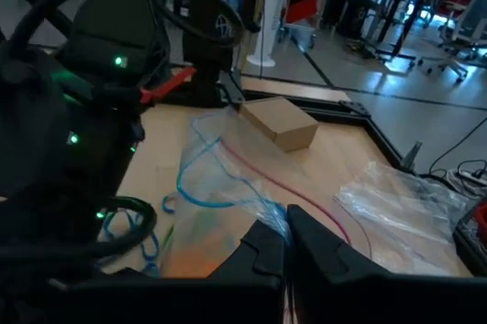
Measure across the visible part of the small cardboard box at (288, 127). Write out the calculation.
Actual size ~ 13.0 cm
Endpoints: (253, 101), (310, 143)
Size in the image = sqrt((310 - 253)**2 + (143 - 101)**2) = 71 px
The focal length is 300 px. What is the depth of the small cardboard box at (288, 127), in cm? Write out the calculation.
Distance = focal length * actual size / size in the image = 300 * 13.0 / 71 = 54.9 cm
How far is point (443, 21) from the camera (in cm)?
431.1
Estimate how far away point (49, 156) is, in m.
0.154
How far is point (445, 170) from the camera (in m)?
2.035
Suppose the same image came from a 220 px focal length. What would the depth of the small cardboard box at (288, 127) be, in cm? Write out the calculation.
Distance = focal length * actual size / size in the image = 220 * 13.0 / 71 = 40.3 cm
